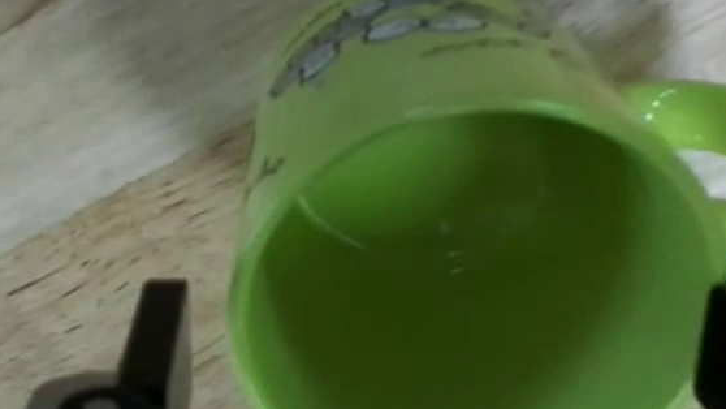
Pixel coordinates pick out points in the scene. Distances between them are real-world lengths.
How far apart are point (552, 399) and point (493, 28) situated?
0.076 m

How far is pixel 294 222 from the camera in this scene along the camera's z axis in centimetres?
24.5

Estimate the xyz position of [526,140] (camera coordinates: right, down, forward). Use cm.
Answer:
(4.0, -1.6, 24.4)

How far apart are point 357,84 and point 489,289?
3.63 inches

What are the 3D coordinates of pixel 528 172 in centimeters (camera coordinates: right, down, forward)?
(4.2, -0.8, 24.8)

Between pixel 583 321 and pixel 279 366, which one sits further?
pixel 583 321

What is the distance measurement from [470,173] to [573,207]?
0.096 feet

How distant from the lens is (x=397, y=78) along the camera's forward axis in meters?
0.161

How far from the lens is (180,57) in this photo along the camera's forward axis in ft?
0.787

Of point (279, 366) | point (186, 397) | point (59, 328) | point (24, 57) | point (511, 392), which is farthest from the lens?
point (59, 328)

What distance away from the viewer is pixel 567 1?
24.0cm

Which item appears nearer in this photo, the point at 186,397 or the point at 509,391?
the point at 186,397

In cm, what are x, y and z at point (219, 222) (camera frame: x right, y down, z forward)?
(-4.0, 0.5, 26.2)

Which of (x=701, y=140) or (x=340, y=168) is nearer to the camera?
(x=701, y=140)

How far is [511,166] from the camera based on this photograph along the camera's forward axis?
0.815ft

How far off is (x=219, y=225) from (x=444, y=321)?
2.72 inches

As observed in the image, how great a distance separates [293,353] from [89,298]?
102 mm

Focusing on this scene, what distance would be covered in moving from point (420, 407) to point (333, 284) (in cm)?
4.4

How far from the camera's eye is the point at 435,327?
23.2 centimetres

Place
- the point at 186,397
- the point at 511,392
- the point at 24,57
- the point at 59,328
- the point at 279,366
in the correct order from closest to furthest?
the point at 186,397 < the point at 279,366 < the point at 511,392 < the point at 24,57 < the point at 59,328

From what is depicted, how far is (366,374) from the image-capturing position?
20.8 centimetres

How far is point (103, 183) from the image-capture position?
10.01 inches

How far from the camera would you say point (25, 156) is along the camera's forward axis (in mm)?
250
